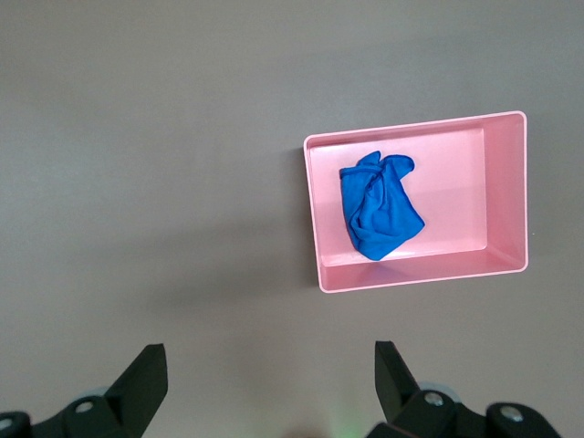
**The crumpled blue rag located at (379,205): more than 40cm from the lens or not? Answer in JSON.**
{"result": true}

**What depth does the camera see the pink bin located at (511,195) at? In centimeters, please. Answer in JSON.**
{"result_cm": 55.0}

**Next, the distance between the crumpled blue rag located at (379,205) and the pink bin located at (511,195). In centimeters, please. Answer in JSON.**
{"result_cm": 20.4}

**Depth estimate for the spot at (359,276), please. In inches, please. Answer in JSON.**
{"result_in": 23.0}

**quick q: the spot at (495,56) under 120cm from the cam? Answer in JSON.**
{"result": true}

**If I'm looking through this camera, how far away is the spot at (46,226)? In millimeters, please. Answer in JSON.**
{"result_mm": 642}

